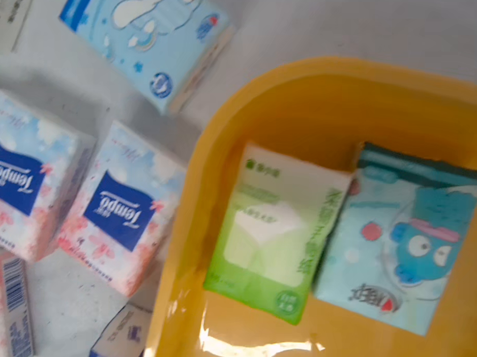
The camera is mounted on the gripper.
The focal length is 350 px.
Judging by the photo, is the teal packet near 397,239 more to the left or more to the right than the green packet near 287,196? right
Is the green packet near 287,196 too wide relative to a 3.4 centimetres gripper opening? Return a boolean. true
